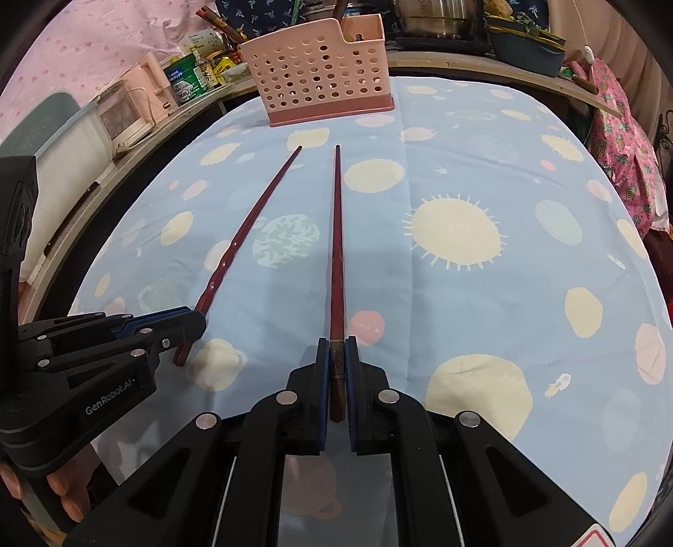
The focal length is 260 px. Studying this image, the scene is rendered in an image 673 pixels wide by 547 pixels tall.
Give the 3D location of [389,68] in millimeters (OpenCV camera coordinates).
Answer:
(114, -480, 430)

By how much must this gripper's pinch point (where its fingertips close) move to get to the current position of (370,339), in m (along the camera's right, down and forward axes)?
(0.015, -0.007, 0.003)

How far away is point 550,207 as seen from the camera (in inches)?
6.06

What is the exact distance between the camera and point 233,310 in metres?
0.16

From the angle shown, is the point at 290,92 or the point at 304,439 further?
the point at 290,92

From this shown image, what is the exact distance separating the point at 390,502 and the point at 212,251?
0.689 feet

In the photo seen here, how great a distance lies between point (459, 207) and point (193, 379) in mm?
215

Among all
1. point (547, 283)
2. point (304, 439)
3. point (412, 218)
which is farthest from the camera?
point (412, 218)

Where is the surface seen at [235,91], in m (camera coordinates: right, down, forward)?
(-0.293, -0.545, 0.554)

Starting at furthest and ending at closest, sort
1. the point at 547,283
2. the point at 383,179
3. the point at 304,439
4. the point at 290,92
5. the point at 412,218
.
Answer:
the point at 290,92 → the point at 383,179 → the point at 412,218 → the point at 547,283 → the point at 304,439

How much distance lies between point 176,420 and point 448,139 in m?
0.33

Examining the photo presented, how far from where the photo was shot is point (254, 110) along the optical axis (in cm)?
41.1

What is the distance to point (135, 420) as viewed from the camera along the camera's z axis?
125 millimetres

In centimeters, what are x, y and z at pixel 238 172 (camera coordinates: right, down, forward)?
(-11.3, -12.4, 26.1)

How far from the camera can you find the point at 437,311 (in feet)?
0.43

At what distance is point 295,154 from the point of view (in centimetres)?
25.0

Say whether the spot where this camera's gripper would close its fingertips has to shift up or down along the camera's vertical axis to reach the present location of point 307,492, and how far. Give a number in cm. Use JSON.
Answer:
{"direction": "down", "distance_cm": 6.3}

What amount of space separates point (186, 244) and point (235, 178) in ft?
0.31

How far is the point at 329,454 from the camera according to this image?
10.3 cm

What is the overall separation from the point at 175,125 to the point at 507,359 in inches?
26.53

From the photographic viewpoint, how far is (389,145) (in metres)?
0.23

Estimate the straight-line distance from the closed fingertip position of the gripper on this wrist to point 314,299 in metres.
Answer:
0.04

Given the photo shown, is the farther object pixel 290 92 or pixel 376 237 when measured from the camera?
pixel 290 92

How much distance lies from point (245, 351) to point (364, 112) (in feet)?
1.04

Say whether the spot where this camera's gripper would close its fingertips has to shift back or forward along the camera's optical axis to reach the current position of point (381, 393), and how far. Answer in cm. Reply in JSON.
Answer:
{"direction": "back", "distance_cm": 5.2}

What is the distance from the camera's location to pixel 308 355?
13.4 cm

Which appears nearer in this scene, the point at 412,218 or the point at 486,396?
the point at 486,396
